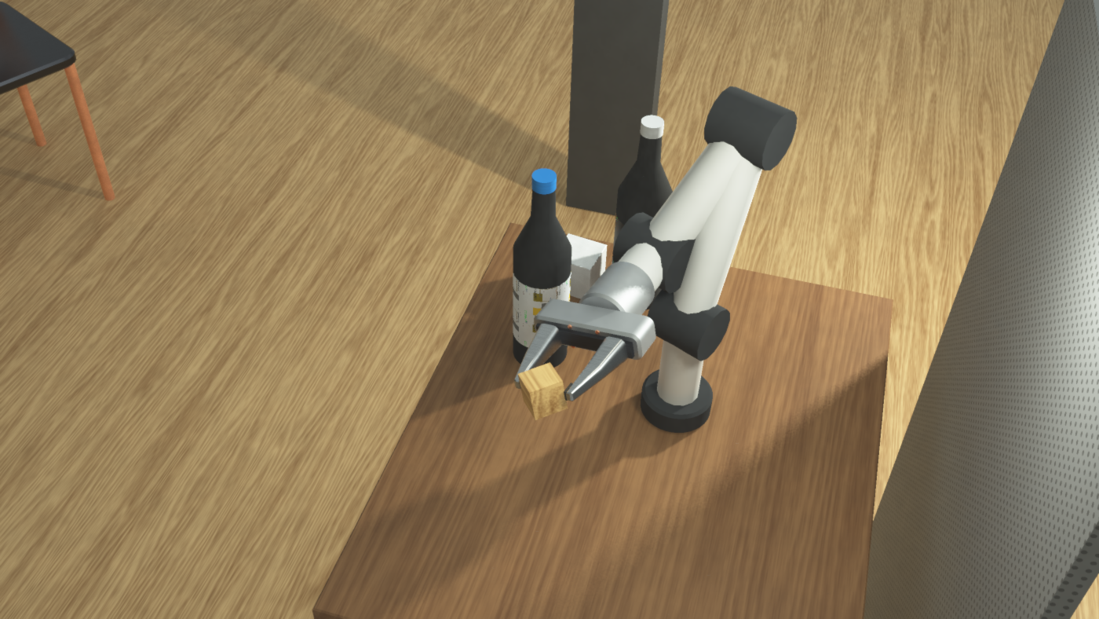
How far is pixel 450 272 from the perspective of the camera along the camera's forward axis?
294.4 centimetres

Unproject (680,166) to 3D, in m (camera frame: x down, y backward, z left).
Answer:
(-0.427, -3.321, -0.392)

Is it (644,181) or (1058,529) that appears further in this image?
(644,181)

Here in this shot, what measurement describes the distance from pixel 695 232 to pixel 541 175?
0.666 ft

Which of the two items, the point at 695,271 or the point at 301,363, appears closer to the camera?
the point at 695,271

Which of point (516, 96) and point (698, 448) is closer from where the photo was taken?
point (698, 448)

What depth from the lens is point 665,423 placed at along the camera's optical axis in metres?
1.434

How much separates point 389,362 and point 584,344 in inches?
61.39

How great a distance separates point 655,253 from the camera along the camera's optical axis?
1.285m

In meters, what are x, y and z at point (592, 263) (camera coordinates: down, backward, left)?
(-0.066, -1.596, -0.062)

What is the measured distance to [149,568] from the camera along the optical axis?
7.400 feet

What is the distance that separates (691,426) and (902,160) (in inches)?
87.08

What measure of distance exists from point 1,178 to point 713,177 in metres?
2.645

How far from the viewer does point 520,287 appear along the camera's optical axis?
1437 millimetres

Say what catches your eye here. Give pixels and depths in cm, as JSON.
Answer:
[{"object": "bottle", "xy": [539, 265], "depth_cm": 139.6}]

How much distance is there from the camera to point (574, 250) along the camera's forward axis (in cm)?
161.5

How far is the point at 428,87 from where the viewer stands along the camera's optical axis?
3613 mm

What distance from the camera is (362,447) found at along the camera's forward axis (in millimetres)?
2500
